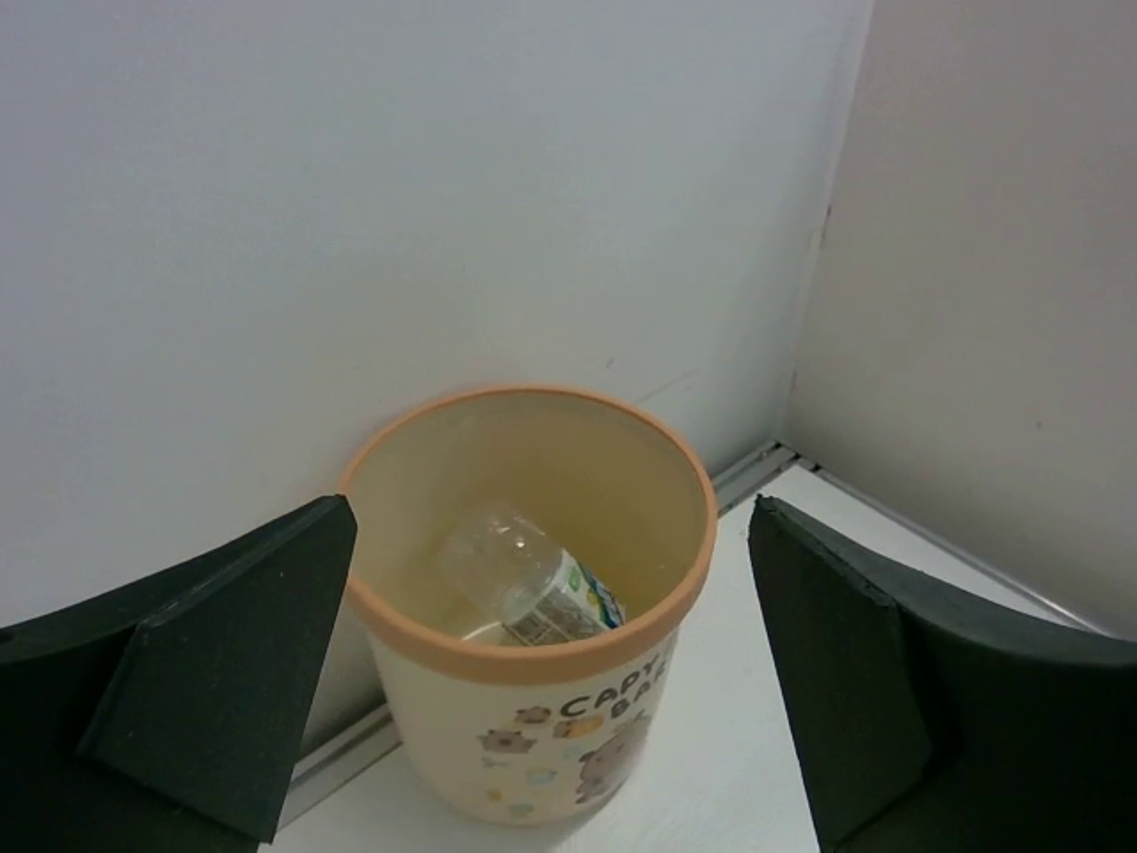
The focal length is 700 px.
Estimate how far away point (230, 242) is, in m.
0.369
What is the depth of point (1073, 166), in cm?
60.6
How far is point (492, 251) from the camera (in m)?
0.493
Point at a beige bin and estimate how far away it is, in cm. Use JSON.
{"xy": [523, 736], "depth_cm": 41.0}
